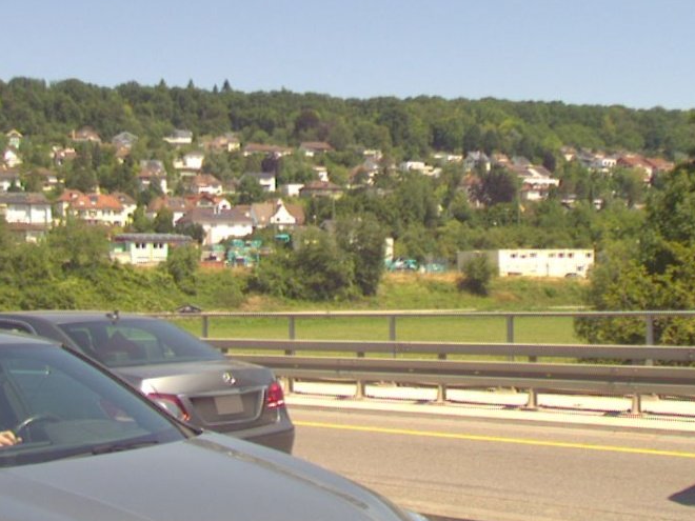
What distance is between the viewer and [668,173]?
5330cm

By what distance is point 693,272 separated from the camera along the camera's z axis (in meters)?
45.4

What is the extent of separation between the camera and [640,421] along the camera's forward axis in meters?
12.7

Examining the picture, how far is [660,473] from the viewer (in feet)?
30.8

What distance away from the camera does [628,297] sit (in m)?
50.2

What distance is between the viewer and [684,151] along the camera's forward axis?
53.7 meters

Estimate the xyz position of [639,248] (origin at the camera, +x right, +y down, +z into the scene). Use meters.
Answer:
(14.43, -0.50, 54.96)

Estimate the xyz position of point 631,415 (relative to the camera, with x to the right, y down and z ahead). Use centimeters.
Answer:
(335, 182, 1305)

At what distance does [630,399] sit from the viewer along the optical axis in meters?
14.4

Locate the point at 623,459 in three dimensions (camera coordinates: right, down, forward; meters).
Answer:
(2.55, 1.83, 10.21)

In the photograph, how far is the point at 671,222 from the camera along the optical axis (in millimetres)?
46911

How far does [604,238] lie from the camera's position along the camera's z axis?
47.3 metres

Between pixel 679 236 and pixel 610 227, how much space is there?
2.79 meters

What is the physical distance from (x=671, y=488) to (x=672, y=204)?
41737 mm
